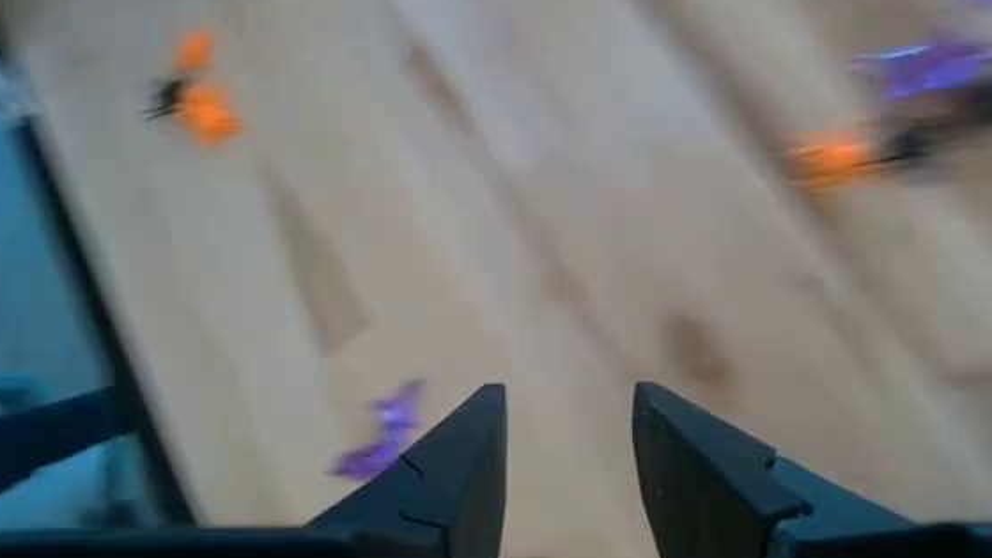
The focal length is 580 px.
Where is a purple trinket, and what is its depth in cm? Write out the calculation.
Location: (388, 441)
Edges: (356, 480), (418, 379)
Span in pixels = √((418 - 356)² + (480 - 379)²) = 119 px
Actual span ≈ 5.7 cm
Distance from the camera = focal length · actual span / span in pixels = 580 · 5.7 / 119 = 27.8 cm
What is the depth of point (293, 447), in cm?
28.1
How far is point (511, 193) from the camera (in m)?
0.264
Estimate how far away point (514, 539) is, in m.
0.247
